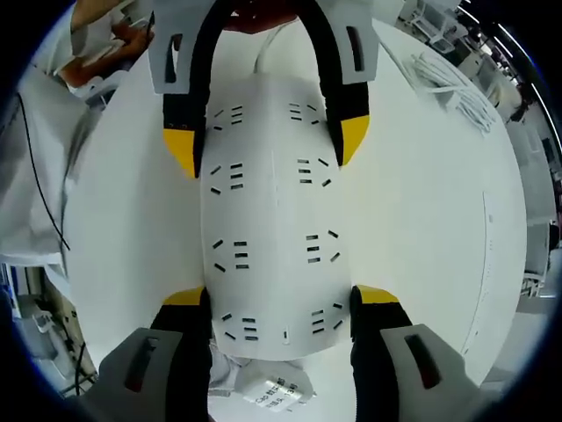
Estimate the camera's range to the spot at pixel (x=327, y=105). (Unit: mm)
102 millimeters

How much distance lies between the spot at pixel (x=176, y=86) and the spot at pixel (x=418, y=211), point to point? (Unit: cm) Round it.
21 centimeters

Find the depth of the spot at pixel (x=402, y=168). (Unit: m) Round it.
0.14 meters

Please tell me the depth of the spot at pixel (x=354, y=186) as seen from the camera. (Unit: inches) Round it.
5 inches

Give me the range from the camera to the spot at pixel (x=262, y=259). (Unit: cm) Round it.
10 centimeters

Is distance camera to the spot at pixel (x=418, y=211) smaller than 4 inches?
no

